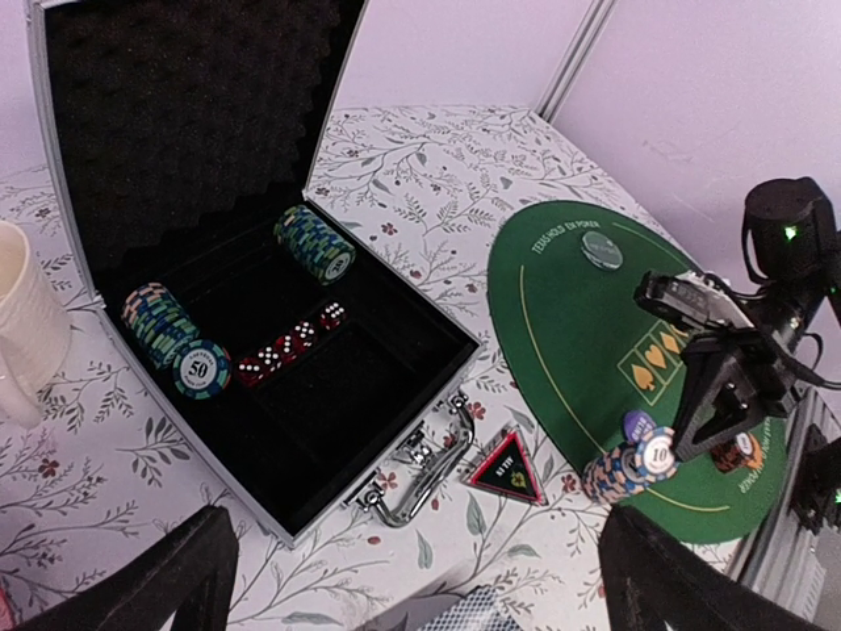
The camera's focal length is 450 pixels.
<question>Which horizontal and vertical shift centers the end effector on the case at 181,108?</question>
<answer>0.137 m left, 0.099 m up.</answer>
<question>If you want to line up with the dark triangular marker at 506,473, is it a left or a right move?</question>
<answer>Right.</answer>
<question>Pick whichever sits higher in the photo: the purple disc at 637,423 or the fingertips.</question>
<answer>The purple disc at 637,423.</answer>
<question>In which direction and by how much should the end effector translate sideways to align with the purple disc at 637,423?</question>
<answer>0.206 m right.</answer>
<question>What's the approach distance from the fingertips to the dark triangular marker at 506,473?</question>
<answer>0.164 m.</answer>
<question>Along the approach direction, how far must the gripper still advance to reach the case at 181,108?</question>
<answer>0.184 m.</answer>
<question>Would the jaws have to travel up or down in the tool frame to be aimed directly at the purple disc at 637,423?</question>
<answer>Down.</answer>
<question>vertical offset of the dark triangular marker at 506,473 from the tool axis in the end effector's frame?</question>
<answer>0.153 m down.</answer>
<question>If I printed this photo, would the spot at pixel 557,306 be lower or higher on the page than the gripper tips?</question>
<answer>Higher.</answer>
